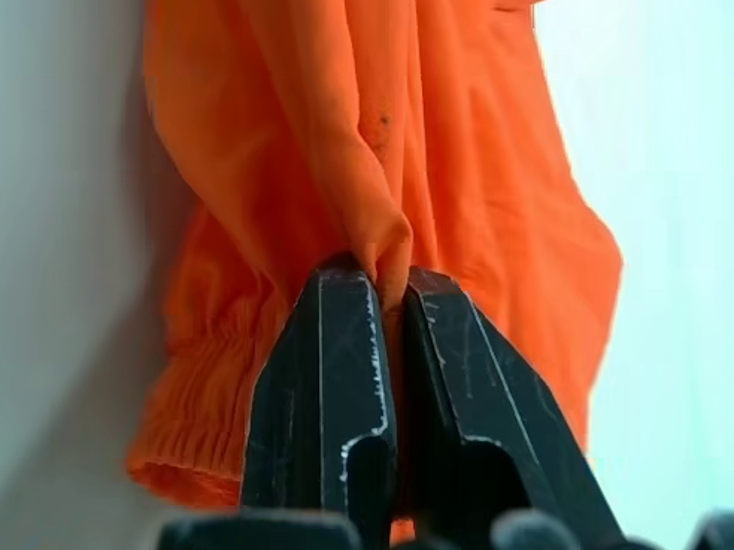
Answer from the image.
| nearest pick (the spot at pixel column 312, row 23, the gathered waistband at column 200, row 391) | spot at pixel column 312, row 23 |
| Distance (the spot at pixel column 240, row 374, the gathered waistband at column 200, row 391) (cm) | 0.9 |
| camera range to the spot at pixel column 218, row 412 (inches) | 4.1 |
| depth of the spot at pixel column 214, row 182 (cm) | 10.5 |
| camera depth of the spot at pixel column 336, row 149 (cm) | 8.3 |
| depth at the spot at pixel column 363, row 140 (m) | 0.086 |
